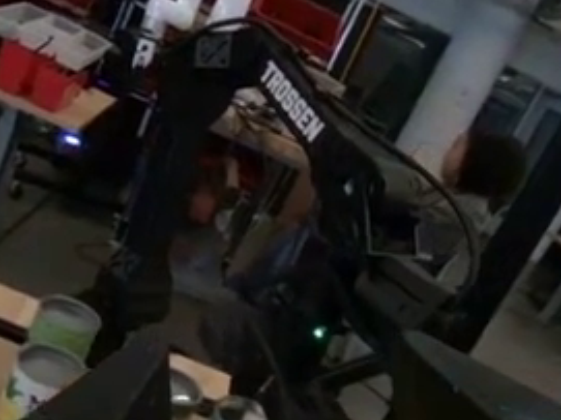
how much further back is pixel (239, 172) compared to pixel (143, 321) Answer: 2.29 m
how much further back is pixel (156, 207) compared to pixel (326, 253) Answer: 0.16 m
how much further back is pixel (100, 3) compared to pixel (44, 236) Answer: 1.08 m
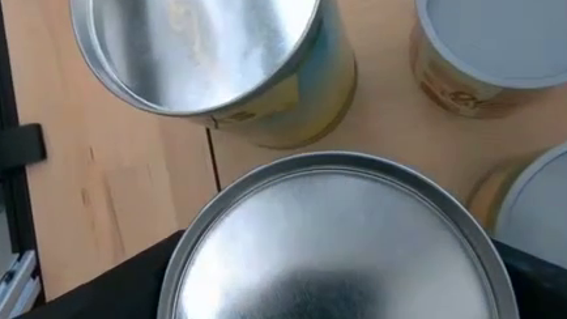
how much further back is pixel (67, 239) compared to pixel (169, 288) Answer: 0.20 m
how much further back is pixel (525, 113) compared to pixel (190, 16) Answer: 0.07 m
